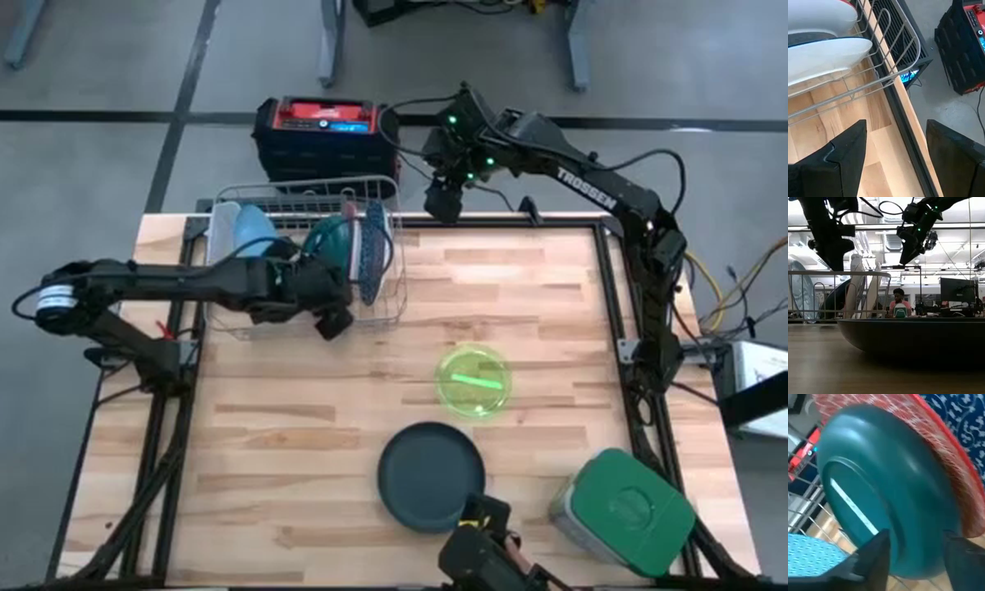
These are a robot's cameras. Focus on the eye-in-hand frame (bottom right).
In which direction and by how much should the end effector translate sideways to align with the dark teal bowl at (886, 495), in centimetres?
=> The left/right gap between the gripper fingers and the dark teal bowl at (886, 495) measures 2.0 cm to the left.
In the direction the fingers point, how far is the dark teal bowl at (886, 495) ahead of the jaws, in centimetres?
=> The remaining forward travel before the fingers are even with the dark teal bowl at (886, 495) is 3.8 cm.
